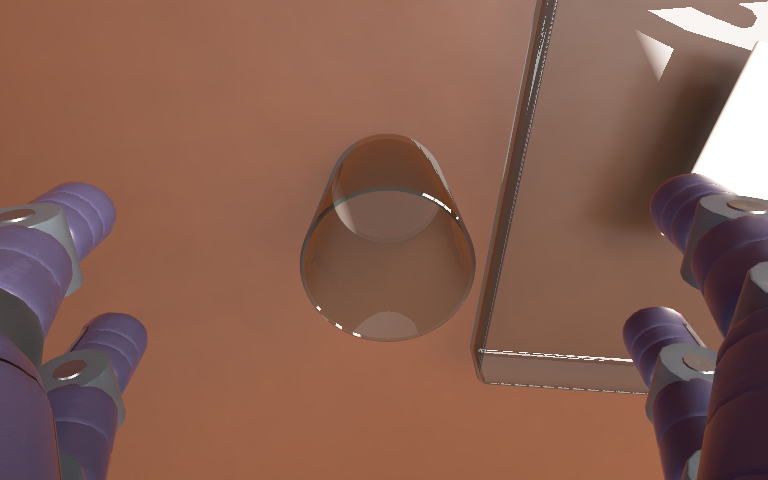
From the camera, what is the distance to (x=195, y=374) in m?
0.489

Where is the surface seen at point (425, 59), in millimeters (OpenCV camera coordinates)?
(31, -134, 366)

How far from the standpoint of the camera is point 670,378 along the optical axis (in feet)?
0.423

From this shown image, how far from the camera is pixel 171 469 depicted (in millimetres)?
545

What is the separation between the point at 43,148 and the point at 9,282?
0.376 meters

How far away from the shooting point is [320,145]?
0.393 m

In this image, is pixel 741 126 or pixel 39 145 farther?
pixel 39 145

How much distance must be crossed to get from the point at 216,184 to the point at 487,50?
9.36 inches

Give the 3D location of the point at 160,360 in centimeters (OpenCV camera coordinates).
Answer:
(-21.8, 11.8, 48.2)

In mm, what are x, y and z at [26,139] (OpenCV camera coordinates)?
(-283, -80, 391)

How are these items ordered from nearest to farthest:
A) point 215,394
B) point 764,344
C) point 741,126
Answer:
point 764,344
point 741,126
point 215,394

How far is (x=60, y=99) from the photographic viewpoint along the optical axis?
37.8 centimetres

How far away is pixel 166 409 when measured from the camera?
508 millimetres

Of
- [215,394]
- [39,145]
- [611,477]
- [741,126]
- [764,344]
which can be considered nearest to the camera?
[764,344]

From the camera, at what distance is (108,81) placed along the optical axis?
0.373 metres

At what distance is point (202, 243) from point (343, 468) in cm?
29.6

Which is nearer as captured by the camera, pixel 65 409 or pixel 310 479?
pixel 65 409

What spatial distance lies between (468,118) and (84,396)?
0.325 metres

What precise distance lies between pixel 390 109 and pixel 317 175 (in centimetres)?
8.0

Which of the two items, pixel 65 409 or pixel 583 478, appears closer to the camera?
pixel 65 409

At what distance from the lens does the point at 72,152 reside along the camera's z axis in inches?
15.58

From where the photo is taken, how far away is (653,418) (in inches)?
5.05
